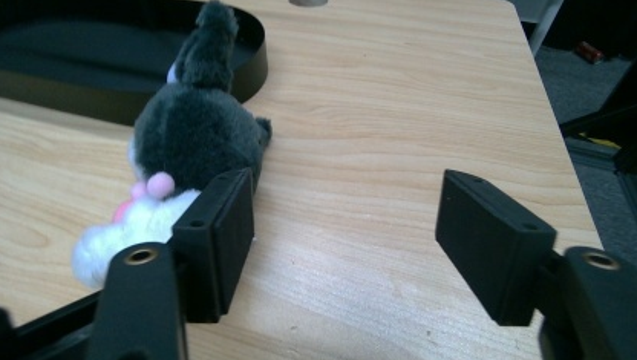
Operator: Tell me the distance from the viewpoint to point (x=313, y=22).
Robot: Its depth is about 36.6 centimetres.
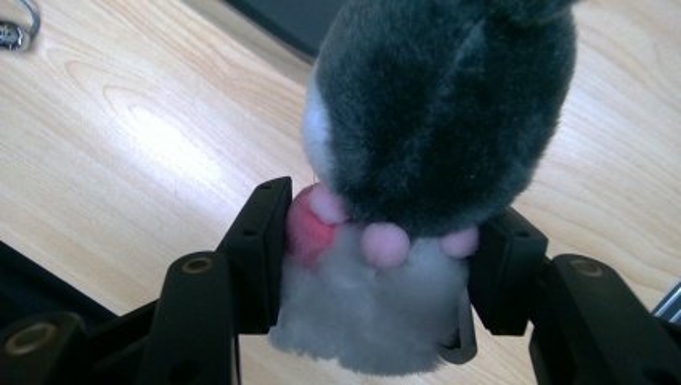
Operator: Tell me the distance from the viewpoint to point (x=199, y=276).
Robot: Its depth is about 6.7 centimetres.
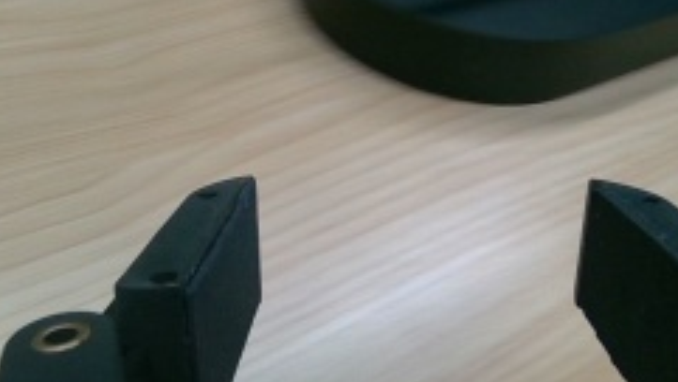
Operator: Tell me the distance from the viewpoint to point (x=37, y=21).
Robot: Its depth is about 23.3 centimetres.
